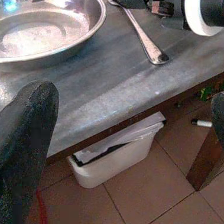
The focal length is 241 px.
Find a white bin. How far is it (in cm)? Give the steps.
Position in the image: (113, 150)
Edge pixels: (74, 175), (155, 134)
Span in the image = √((155 − 74)² + (175 − 134)²) = 91 px
True span ≈ 28.7 cm
Distance from the camera = focal length × true span ÷ span in the image = 241 × 28.7 ÷ 91 = 76.0 cm
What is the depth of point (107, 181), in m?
0.86
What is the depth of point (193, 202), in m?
0.81
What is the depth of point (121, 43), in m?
0.25
